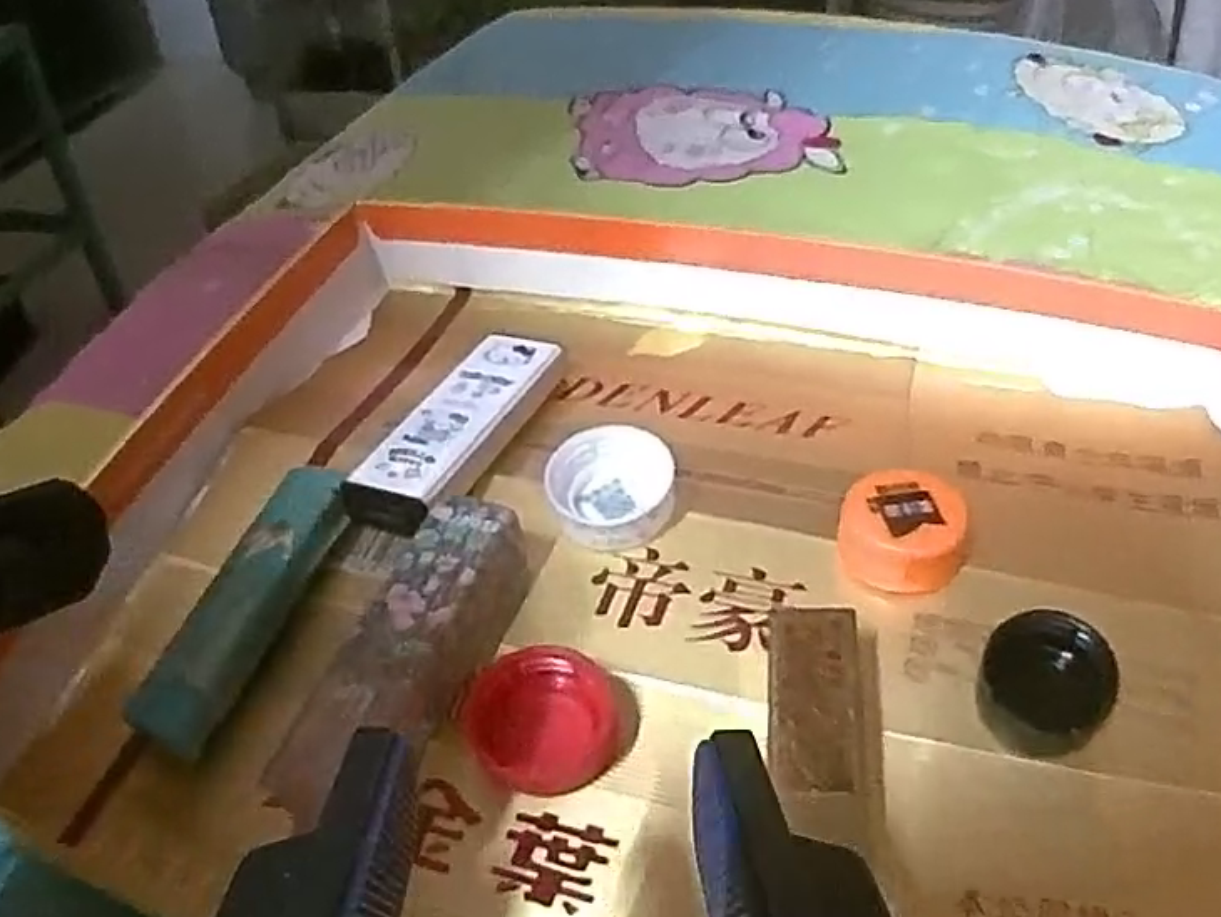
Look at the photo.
If the robot picked up the brown strip at column 455, row 307, which way would it have to carry it in the image to reach the red cap at column 539, row 715, down or up?
down
Against the red cap at column 539, row 715, is the brown strip at column 455, row 307 nearer to or farther from the camera? Reply closer or farther.
farther
The spot occupied by the red cap at column 539, row 715 is where the black cap at column 1049, row 676 needs to end up; what move in the camera's left/right, up/down and forward/back directions gets it there? In cm, please. Count left and up and forward as positive.
10.2, -0.8, 1.9
To get the brown strip at column 455, row 307 over to the black cap at column 1049, row 676, would it have to go right or left in the image?
right
Do you think the red cap at column 539, row 715 is too wide for the gripper fingers if they open to 2 cm? (yes/no)
yes
